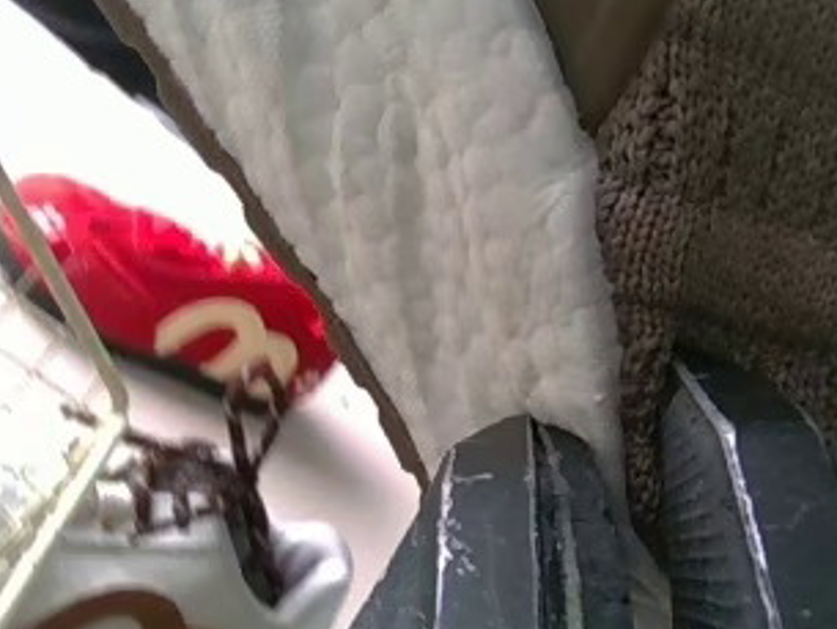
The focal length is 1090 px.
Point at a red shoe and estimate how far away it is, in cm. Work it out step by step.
Position in the image: (190, 309)
Edge pixels: (145, 364), (188, 233)
Apparent size = √((188 − 145)² + (364 − 233)²) = 138 px
Actual size ≈ 5.6 cm
Depth = focal length × actual size / apparent size = 1090 × 5.6 / 138 = 44.2 cm
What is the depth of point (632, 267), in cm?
9.0
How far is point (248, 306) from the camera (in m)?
0.45
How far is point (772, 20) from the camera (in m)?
0.09
